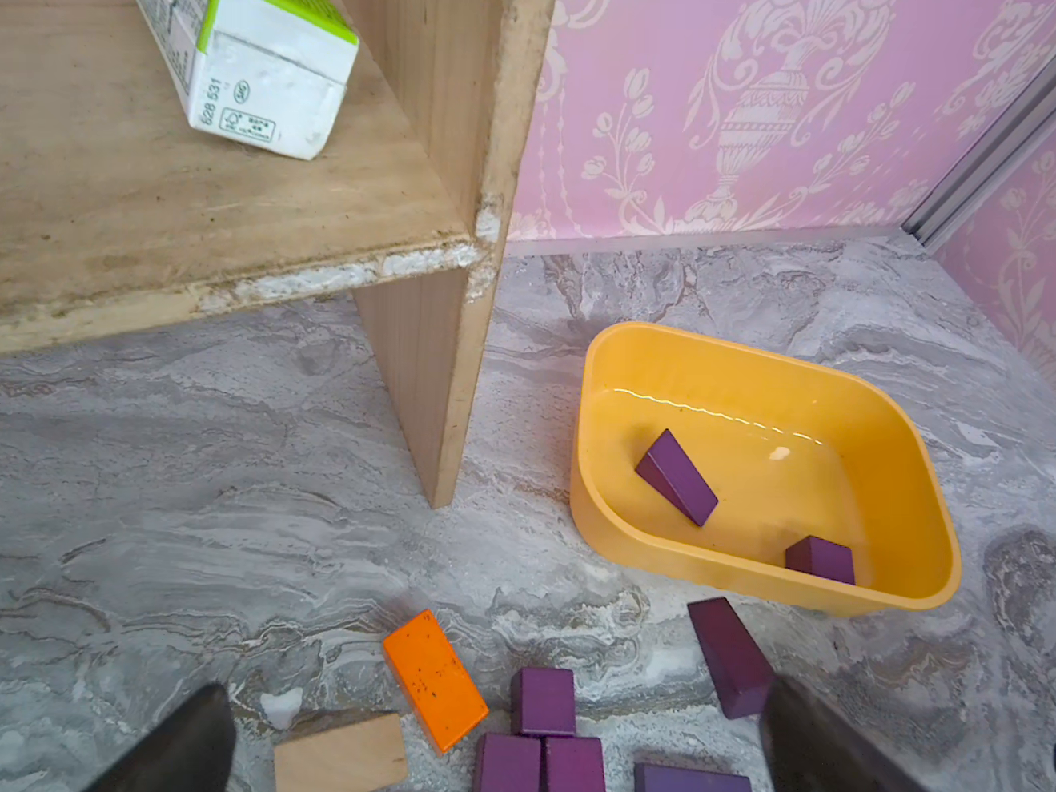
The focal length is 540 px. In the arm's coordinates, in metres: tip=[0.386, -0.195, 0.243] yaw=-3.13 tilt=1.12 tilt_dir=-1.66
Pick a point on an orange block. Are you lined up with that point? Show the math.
Orange block: pixel (423, 658)
Going straight down, the gripper lands at: (413, 784)
Offset right in the image: about -0.001 m
Offset up in the image: about 0.050 m
Image right, in the arm's axes = (cos(yaw), sin(yaw)) = (cos(-3.13), sin(-3.13)) = (-1.000, -0.012)
Image up, in the arm's axes = (-sin(yaw), cos(yaw)) = (0.012, -1.000)
Move = offset right * image right + offset up * image up = -0.001 * (-1.000, -0.012) + 0.050 * (0.012, -1.000) = (0.002, -0.050) m
Target = tip + move = (0.386, -0.195) + (0.002, -0.050) = (0.388, -0.245) m
Length of the move = sqrt(0.002^2 + (-0.050)^2) = 0.050 m
Lined up (within 0.02 m)? 0.050 >= 0.02, so no
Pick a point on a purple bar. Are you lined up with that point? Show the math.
Purple bar: pixel (540, 685)
Going straight down, the gripper lands at: (413, 784)
Offset right in the image: about 0.061 m
Offset up in the image: about 0.040 m
Image right, in the arm's axes = (cos(yaw), sin(yaw)) = (cos(-3.13), sin(-3.13)) = (-1.000, -0.012)
Image up, in the arm's axes = (-sin(yaw), cos(yaw)) = (0.012, -1.000)
Move = offset right * image right + offset up * image up = 0.061 * (-1.000, -0.012) + 0.040 * (0.012, -1.000) = (-0.061, -0.041) m
Target = tip + move = (0.386, -0.195) + (-0.061, -0.041) = (0.325, -0.236) m
Length of the move = sqrt((-0.061)^2 + (-0.041)^2) = 0.073 m
Lined up (within 0.02 m)? 0.073 >= 0.02, so no
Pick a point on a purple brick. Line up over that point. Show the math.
Purple brick: pixel (668, 472)
Going straight down, the gripper lands at: (413, 784)
Offset right in the image: about 0.162 m
Offset up in the image: about 0.172 m
Image right, in the arm's axes = (cos(yaw), sin(yaw)) = (cos(-3.13), sin(-3.13)) = (-1.000, -0.012)
Image up, in the arm's axes = (-sin(yaw), cos(yaw)) = (0.012, -1.000)
Move = offset right * image right + offset up * image up = 0.162 * (-1.000, -0.012) + 0.172 * (0.012, -1.000) = (-0.160, -0.174) m
Target = tip + move = (0.386, -0.195) + (-0.160, -0.174) = (0.226, -0.369) m
Length of the move = sqrt((-0.160)^2 + (-0.174)^2) = 0.236 m
Lined up before moving (within 0.02 m)? 0.236 >= 0.02, so no
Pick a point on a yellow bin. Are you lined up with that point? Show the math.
Yellow bin: pixel (807, 452)
Going straight down, the gripper lands at: (413, 784)
Offset right in the image: about 0.295 m
Offset up in the image: about 0.211 m
Image right, in the arm's axes = (cos(yaw), sin(yaw)) = (cos(-3.13), sin(-3.13)) = (-1.000, -0.012)
Image up, in the arm's axes = (-sin(yaw), cos(yaw)) = (0.012, -1.000)
Move = offset right * image right + offset up * image up = 0.295 * (-1.000, -0.012) + 0.211 * (0.012, -1.000) = (-0.292, -0.215) m
Target = tip + move = (0.386, -0.195) + (-0.292, -0.215) = (0.094, -0.410) m
Length of the move = sqrt((-0.292)^2 + (-0.215)^2) = 0.363 m
Lined up (within 0.02 m)? 0.363 >= 0.02, so no
